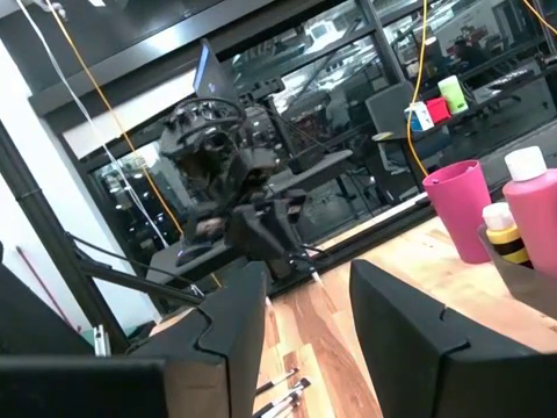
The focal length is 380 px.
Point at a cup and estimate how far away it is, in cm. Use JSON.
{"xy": [454, 185], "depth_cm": 49.6}
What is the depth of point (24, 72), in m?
3.580
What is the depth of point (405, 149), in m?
2.756
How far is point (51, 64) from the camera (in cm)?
360.3
